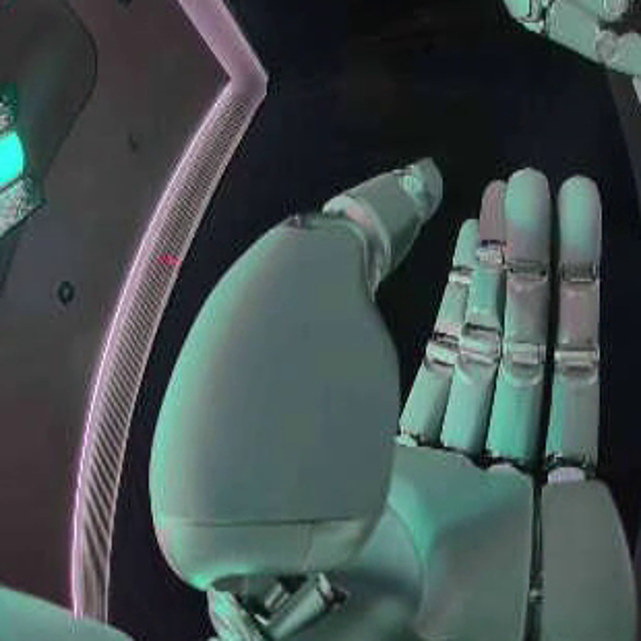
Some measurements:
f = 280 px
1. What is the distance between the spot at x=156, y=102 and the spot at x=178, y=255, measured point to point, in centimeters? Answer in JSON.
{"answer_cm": 67.3}
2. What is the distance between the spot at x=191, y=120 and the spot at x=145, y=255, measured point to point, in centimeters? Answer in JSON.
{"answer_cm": 62.6}
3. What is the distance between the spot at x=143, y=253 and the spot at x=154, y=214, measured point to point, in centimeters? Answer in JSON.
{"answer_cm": 16.6}
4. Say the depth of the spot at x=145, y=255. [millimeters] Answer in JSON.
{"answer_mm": 1273}
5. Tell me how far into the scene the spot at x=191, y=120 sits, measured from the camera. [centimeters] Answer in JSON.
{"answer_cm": 132.9}
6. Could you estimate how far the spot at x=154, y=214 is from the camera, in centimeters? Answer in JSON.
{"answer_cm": 128.6}
